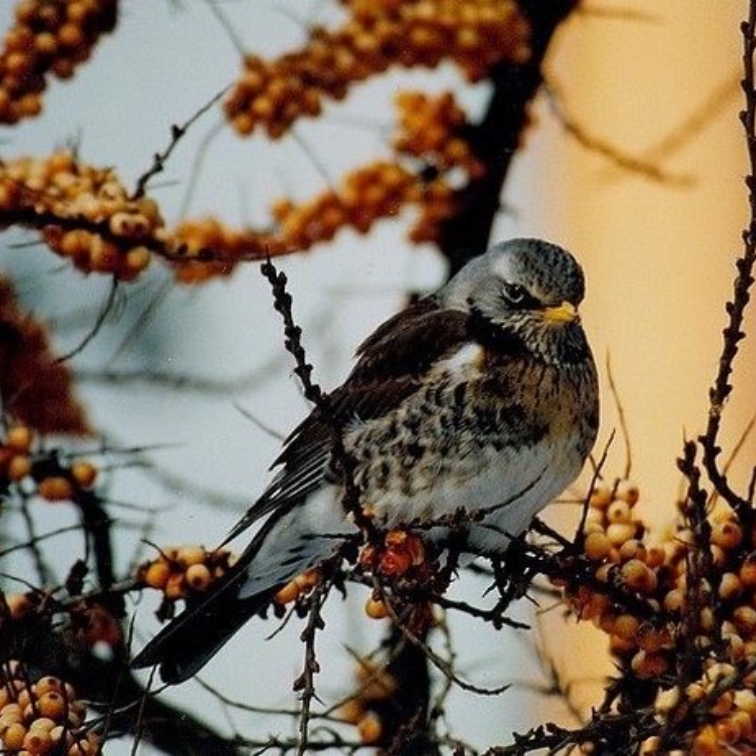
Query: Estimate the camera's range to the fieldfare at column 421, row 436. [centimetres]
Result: roughly 92.7 centimetres
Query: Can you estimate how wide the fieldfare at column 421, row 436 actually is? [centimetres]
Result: roughly 9.4 centimetres
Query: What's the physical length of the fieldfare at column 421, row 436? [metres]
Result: roughly 0.225 metres
